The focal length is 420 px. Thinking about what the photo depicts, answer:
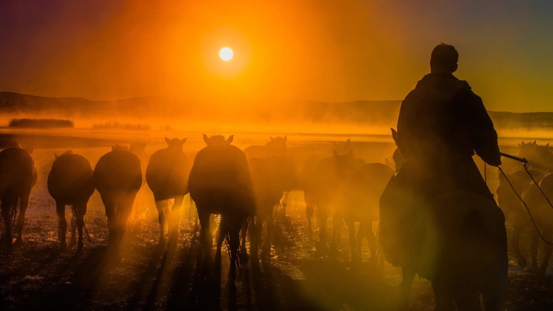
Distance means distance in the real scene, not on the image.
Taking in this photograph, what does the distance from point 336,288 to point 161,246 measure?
4.48 meters

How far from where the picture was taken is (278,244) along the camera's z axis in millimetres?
10812

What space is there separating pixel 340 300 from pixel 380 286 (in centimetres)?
117

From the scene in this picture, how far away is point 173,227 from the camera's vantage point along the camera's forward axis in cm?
1014

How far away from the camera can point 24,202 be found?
9.91 meters

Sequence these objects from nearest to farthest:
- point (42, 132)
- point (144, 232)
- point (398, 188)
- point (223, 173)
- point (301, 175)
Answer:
point (398, 188) → point (223, 173) → point (144, 232) → point (301, 175) → point (42, 132)

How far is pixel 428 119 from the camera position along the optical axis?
14.8 feet

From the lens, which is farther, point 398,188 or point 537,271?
point 537,271

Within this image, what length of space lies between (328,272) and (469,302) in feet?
15.9

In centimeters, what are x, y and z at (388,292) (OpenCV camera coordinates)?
(201, 244, 744)

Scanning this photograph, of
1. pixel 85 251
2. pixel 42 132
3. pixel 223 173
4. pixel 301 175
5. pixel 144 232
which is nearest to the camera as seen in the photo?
pixel 223 173

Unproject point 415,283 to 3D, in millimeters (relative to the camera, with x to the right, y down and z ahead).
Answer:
(2614, 2419, 7863)

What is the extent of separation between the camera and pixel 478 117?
4.32 metres

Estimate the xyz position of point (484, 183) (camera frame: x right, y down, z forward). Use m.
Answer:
(2.12, 0.29, 4.26)

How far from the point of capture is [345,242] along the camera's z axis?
11023mm

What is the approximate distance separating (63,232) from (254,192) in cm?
463

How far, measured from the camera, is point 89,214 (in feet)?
45.0

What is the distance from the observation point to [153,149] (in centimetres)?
3794

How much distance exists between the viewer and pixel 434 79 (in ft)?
15.1

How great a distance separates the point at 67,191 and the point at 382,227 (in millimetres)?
7501

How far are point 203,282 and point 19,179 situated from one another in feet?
17.6

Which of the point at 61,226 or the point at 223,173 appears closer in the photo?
the point at 223,173

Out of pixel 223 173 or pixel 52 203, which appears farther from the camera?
pixel 52 203
